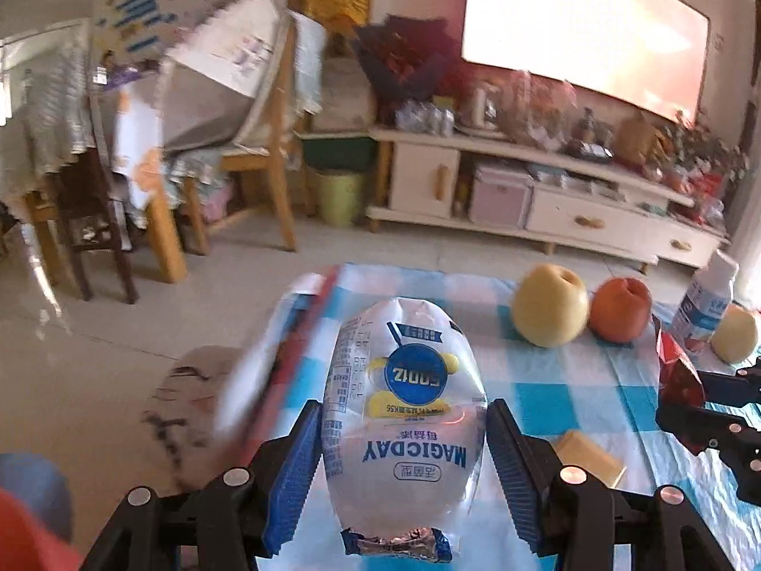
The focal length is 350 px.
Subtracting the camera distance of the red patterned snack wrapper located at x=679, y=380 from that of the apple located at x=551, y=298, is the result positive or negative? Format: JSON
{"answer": "positive"}
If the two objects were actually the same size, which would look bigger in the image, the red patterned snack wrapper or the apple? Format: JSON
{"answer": "the red patterned snack wrapper"}
